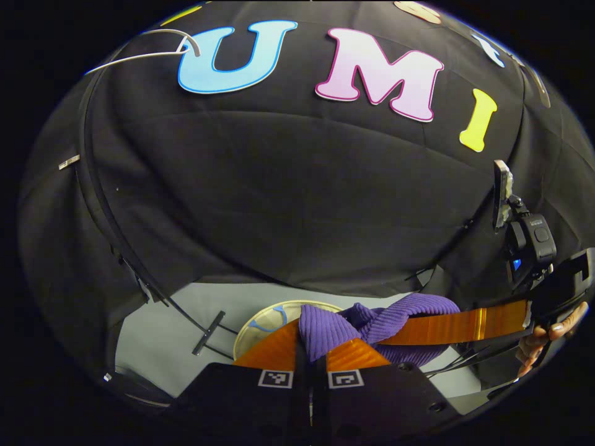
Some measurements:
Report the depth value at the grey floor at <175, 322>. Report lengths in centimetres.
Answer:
About 82.4 centimetres from the camera.
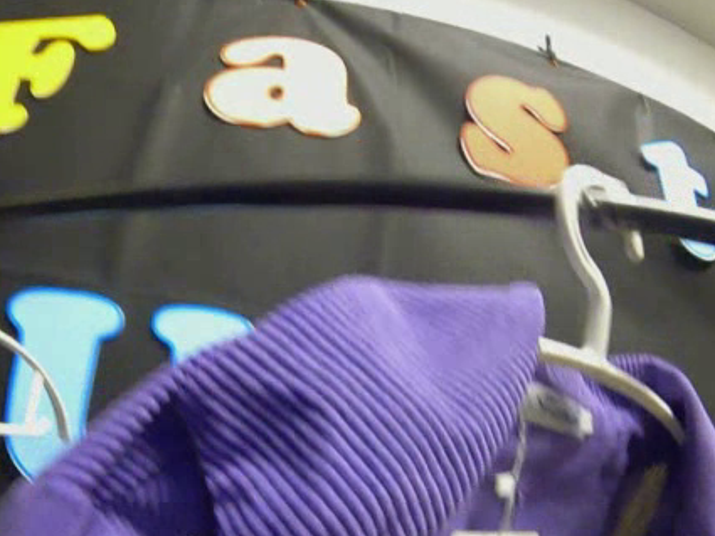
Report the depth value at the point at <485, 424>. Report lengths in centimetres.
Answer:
About 14.8 centimetres from the camera.
